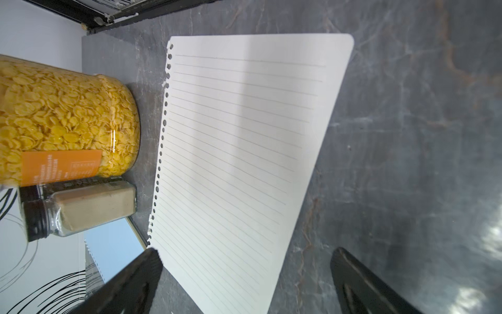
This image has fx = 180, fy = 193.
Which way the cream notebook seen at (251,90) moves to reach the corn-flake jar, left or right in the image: left.
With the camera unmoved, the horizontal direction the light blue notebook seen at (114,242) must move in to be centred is right.
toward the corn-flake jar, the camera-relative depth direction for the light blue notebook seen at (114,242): closer
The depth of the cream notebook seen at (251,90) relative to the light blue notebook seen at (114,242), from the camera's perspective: closer.
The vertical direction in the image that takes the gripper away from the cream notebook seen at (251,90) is down.
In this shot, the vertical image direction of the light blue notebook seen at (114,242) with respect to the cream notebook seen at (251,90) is down.
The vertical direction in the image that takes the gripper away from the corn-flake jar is down.
